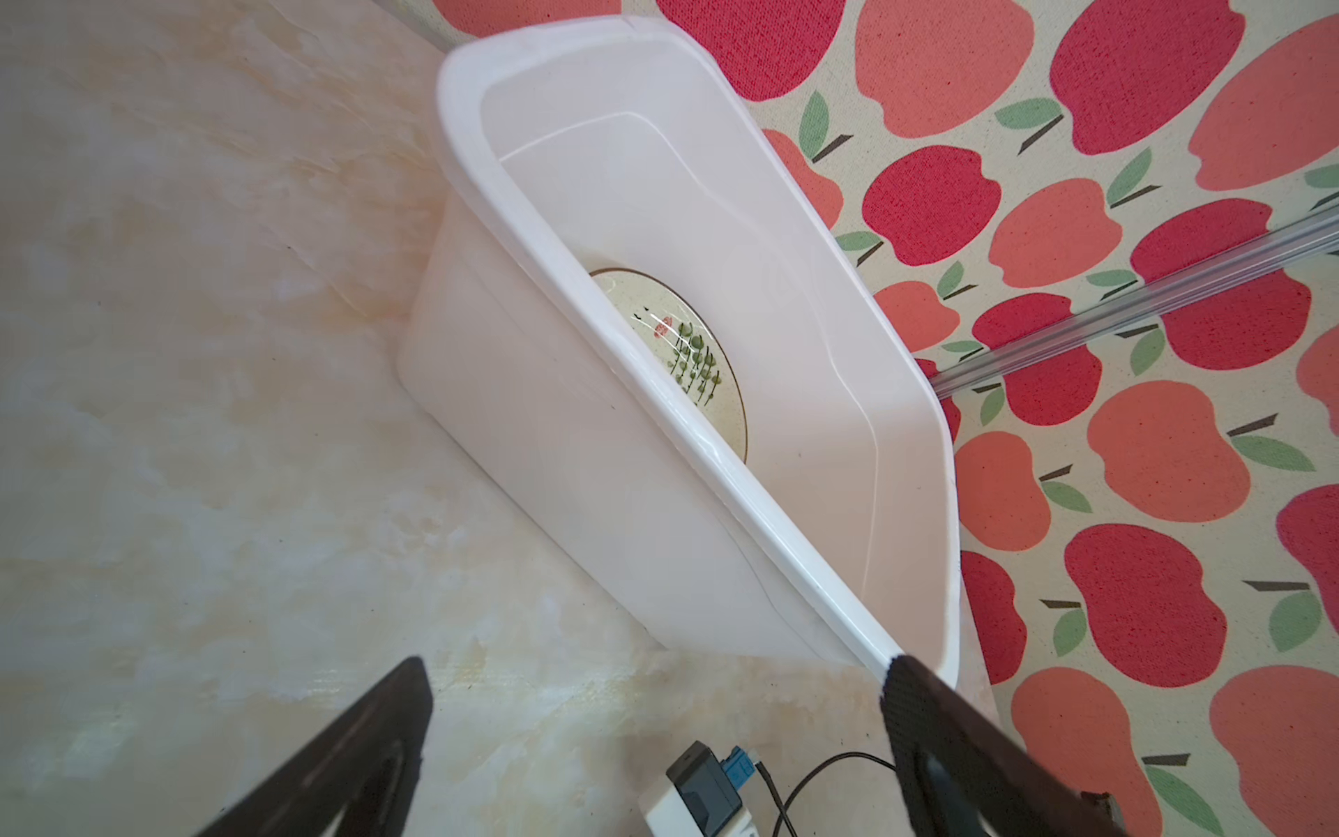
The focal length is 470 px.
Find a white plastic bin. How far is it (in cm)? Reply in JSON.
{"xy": [611, 161], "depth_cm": 32.4}
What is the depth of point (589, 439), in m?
0.215
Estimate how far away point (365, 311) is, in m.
0.283
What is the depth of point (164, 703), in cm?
18.2
